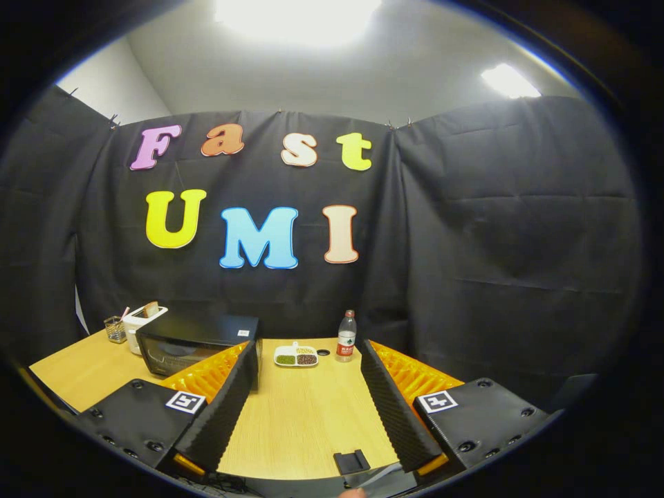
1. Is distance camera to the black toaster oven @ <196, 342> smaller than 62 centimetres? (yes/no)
yes
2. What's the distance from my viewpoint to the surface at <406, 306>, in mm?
1015 millimetres
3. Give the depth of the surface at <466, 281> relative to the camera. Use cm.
76.5 centimetres
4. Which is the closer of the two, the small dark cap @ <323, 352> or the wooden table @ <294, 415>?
the wooden table
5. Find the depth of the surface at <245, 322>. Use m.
0.623 metres
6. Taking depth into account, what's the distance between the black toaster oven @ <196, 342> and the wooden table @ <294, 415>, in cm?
31.3 centimetres
